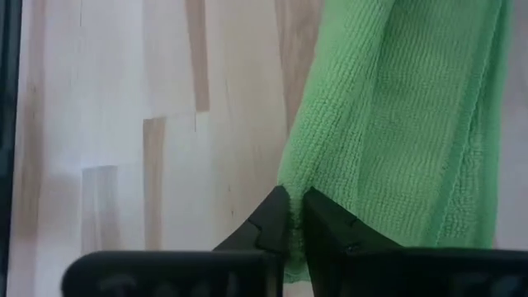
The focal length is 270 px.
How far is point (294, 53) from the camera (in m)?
0.147
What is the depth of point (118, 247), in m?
0.154
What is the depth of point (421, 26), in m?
0.124
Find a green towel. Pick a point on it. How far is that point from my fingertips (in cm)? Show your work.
Where the fingertips would meet: at (288, 195), depth ≈ 10.9 cm
Green towel: at (393, 145), depth ≈ 12.1 cm
Forward = object depth − fingertip depth = 12.1 − 10.9 = 1.2 cm
Right of the fingertips ≈ 4.9 cm
Down from the fingertips ≈ -2.1 cm
Straight-line distance = √(forward² + right² + down²) = √(1.2² + 4.9² + (-2.1)²) = 5.5 cm
